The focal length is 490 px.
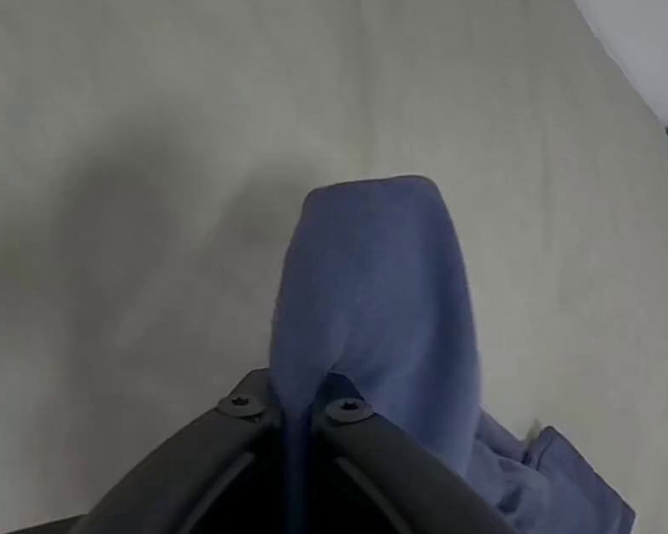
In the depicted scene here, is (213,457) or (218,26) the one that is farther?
(218,26)

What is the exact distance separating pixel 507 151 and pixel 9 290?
372 mm

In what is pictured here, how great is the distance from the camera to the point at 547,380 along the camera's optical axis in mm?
343

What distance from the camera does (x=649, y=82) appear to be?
0.995 meters

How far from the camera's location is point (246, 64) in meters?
0.236

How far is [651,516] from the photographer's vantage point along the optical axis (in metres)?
0.429

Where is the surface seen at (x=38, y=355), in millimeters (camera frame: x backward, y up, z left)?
(-151, -36, 102)

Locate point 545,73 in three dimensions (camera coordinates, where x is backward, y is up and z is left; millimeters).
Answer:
(-518, 221, -259)

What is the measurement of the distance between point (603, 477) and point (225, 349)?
1.209 feet

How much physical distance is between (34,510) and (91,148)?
0.141m

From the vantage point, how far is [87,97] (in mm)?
179

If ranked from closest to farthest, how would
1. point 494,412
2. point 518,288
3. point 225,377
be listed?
point 225,377 → point 494,412 → point 518,288

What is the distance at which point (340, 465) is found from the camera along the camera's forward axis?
8.2cm

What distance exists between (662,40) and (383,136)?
1069mm

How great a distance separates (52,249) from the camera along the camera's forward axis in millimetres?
161

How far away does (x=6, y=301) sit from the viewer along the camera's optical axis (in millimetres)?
147

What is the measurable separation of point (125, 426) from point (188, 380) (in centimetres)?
3.1

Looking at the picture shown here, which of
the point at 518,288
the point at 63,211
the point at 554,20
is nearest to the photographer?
the point at 63,211

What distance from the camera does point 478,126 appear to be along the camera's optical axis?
368 millimetres

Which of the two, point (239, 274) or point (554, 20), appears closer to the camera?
point (239, 274)

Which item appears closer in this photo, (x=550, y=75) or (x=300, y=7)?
(x=300, y=7)

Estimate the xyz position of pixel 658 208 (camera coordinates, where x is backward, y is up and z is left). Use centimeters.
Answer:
(-69.4, 7.1, -53.7)

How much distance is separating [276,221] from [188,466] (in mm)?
161
